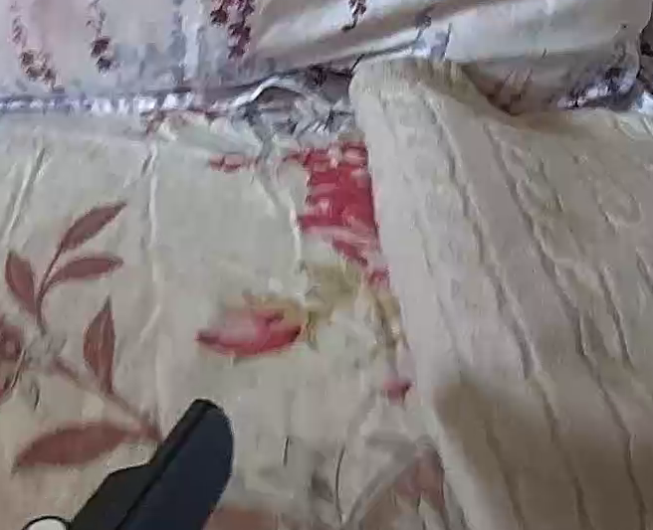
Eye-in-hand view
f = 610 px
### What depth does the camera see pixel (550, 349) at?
It's roughly 0.142 meters from the lens.

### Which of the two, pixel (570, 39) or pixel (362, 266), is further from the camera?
Farther: pixel (570, 39)

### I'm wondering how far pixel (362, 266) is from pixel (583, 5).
0.174 meters

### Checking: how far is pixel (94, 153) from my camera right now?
Looks like 0.278 meters.

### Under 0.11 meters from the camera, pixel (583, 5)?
no

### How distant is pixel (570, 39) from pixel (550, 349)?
Around 0.198 meters, point to point.

